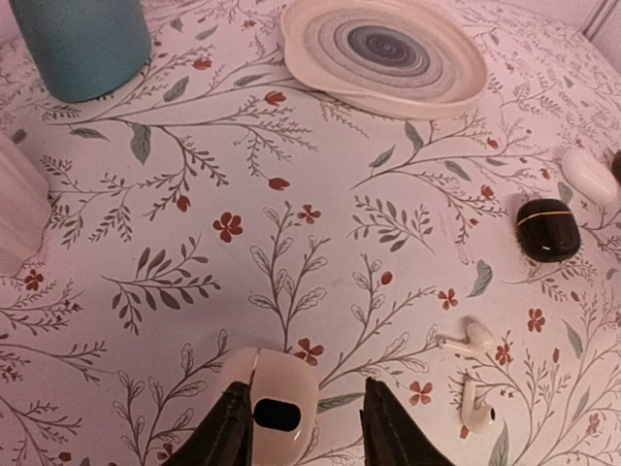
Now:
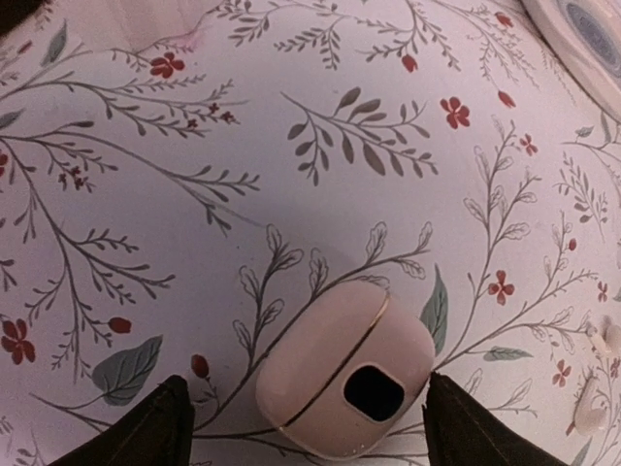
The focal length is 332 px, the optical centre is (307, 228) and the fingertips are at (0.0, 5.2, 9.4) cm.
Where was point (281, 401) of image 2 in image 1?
out of view
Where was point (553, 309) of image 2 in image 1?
[380, 345]
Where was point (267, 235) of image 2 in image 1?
[119, 378]
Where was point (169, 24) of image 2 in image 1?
[22, 252]
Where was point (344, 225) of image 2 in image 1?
[163, 355]
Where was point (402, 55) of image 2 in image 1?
[176, 199]
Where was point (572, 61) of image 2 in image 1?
[349, 99]
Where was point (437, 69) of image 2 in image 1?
[207, 195]
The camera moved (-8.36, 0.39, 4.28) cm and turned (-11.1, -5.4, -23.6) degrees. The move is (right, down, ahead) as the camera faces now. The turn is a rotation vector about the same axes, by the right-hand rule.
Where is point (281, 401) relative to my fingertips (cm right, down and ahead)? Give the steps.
Same point in image 1: out of view, so can't triangulate
Estimated depth ≈ 8.5 cm
Right of the camera ≈ -0.7 cm
Down from the camera ≈ 4.9 cm
From the fingertips = (right, down, depth) - fingertips = (-0.7, 4.9, 8.5) - (0.0, 5.2, 9.4) = (-0.7, -0.3, -0.9) cm
Between the fingers? yes
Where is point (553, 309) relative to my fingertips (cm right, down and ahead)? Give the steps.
Same point in image 1: (380, 345)
Lens distortion: too large to triangulate
Estimated depth ≈ 12.2 cm
Right of the camera ≈ 11.5 cm
Down from the camera ≈ 3.8 cm
From the fingertips = (right, down, depth) - fingertips = (11.5, 3.8, 12.2) - (0.0, 5.2, 9.4) = (11.5, -1.4, 2.8) cm
Between the fingers? no
